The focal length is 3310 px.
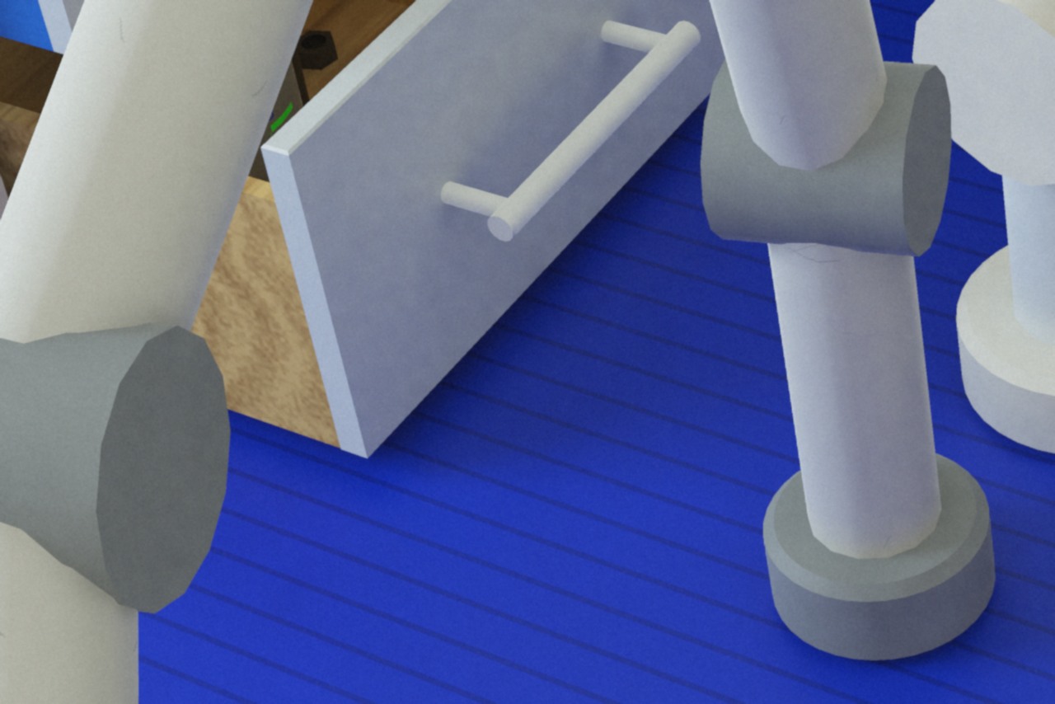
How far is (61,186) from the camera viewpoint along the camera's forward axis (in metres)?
0.653

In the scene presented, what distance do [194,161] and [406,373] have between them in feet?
1.771

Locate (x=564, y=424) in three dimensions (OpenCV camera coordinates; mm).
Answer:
(13, 26, 1204)

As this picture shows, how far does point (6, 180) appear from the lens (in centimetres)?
121.3

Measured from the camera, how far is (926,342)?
1.206 metres

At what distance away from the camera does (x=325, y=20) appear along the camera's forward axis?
1405mm

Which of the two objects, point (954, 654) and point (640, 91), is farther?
point (640, 91)

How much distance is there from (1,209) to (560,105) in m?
0.209

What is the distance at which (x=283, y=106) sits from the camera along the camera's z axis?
1221 mm

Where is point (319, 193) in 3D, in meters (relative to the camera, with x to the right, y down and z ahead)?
(-0.070, -0.054, 1.120)

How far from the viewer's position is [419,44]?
1.145 m

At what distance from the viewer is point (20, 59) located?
1.257 m

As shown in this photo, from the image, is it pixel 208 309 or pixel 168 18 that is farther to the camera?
pixel 208 309

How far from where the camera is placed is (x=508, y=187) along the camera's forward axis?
1.217m

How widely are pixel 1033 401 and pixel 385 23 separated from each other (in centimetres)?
38.3

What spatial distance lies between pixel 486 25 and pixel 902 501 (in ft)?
0.791

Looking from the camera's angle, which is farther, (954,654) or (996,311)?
(996,311)
